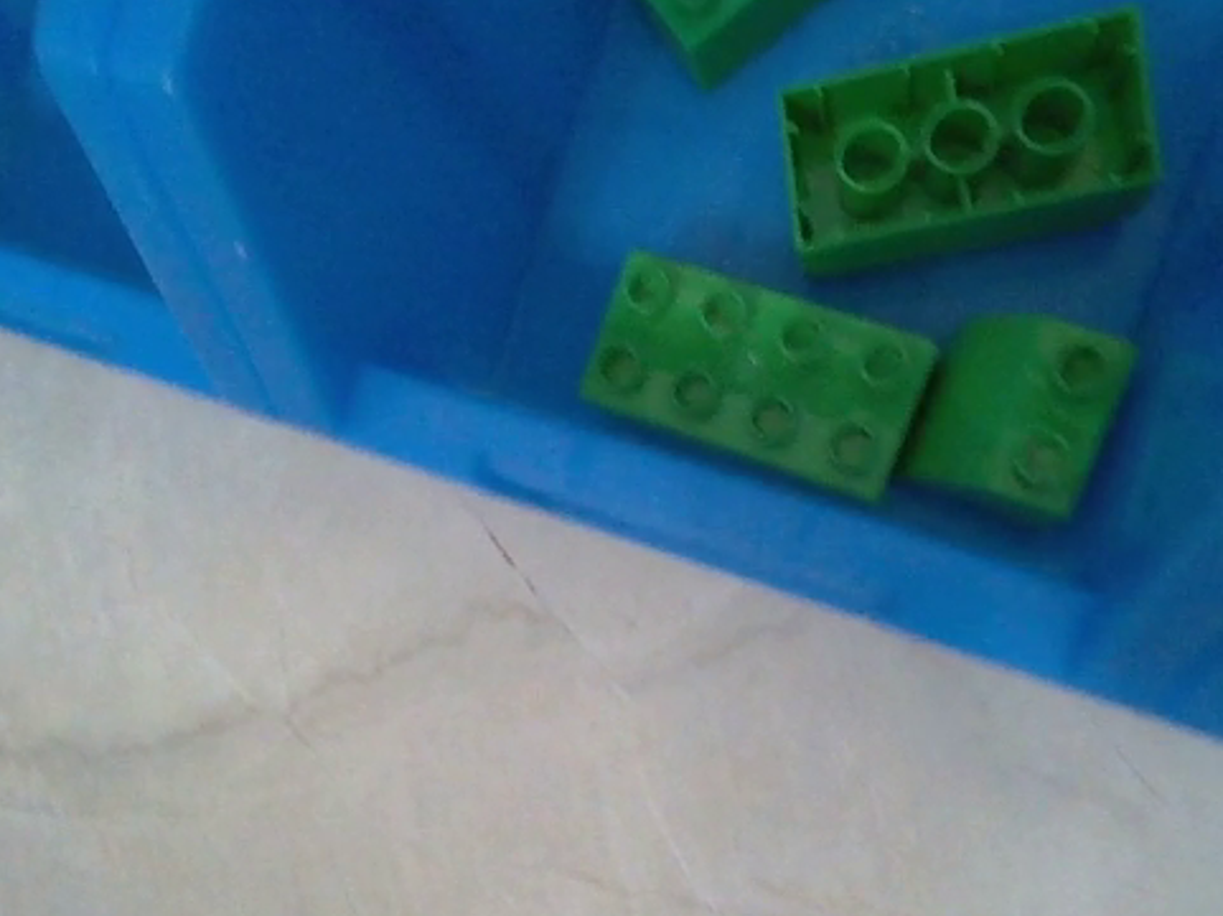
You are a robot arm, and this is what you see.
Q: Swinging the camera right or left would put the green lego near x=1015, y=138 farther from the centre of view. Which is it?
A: left
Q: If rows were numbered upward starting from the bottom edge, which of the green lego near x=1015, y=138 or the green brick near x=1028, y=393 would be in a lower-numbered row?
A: the green brick
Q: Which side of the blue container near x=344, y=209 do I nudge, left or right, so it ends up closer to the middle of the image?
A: left
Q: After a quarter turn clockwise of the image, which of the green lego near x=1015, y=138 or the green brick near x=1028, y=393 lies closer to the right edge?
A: the green lego
